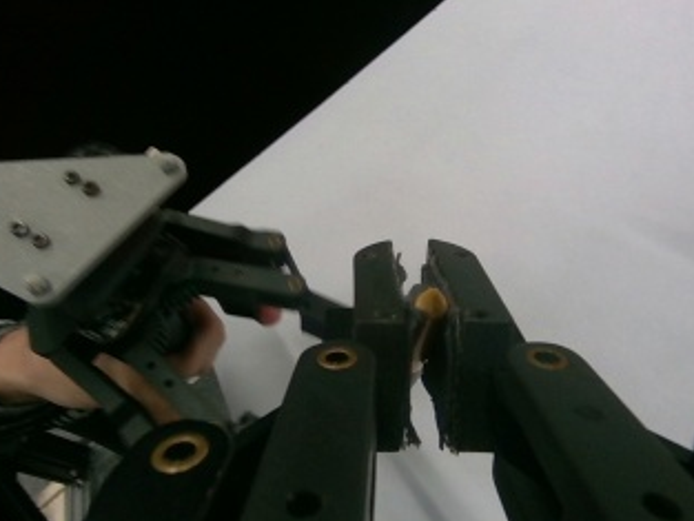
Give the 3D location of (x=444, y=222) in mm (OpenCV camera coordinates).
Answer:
(67, -26, 327)

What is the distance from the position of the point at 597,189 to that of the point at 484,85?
0.509 ft

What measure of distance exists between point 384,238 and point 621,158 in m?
0.160

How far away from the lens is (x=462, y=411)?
77mm

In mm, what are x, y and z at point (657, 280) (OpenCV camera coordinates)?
(154, 10, 232)

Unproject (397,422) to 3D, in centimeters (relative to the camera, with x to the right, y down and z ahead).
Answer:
(0.8, 2.7, 7.9)

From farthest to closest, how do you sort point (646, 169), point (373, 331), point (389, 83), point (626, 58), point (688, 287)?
point (389, 83) → point (626, 58) → point (646, 169) → point (688, 287) → point (373, 331)

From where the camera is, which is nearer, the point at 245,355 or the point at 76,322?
the point at 76,322

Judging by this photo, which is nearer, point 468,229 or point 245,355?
point 468,229

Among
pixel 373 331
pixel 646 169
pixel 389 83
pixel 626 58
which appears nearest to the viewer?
pixel 373 331

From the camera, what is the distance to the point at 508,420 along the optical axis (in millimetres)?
70

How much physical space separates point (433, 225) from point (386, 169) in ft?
0.271

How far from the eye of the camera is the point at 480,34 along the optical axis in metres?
0.438

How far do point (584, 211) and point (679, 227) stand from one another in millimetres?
49

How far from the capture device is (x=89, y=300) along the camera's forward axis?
18.3 cm

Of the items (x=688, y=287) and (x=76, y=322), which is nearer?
(x=76, y=322)

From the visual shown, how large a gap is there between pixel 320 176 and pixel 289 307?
253 millimetres

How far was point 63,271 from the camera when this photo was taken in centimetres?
16.3

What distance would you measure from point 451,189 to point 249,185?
0.224m

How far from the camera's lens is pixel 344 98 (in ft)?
1.616

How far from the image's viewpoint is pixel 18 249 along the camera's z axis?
0.157 meters

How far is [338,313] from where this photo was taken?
0.629ft

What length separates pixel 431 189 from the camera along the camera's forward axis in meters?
0.353
